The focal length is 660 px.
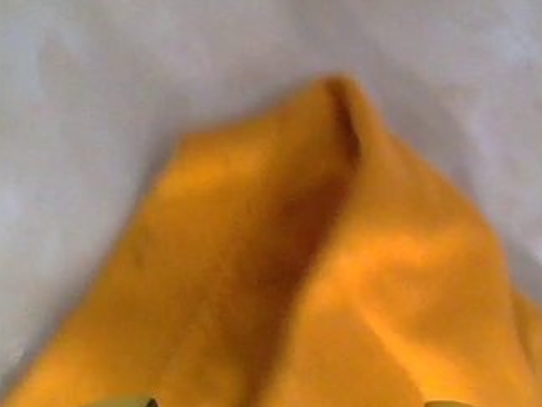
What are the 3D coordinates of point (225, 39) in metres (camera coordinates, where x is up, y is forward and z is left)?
(0.035, 0.139, 0.009)

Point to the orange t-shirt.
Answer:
(312, 272)

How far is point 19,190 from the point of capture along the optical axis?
0.428 ft

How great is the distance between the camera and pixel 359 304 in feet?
0.423

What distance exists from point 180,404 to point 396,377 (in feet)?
0.143

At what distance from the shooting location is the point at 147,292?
135 millimetres

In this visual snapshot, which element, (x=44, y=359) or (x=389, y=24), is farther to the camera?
(x=389, y=24)

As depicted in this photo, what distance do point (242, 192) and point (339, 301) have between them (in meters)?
0.030

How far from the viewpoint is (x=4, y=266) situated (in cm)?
13.2

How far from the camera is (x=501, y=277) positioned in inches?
5.52

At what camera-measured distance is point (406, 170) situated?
0.132 m

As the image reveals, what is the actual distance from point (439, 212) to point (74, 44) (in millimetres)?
80

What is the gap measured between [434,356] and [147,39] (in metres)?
0.087

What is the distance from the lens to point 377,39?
0.149 m

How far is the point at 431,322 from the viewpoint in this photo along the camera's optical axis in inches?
5.26

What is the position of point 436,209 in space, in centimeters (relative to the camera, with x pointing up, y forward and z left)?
(-0.1, 13.3, -3.4)
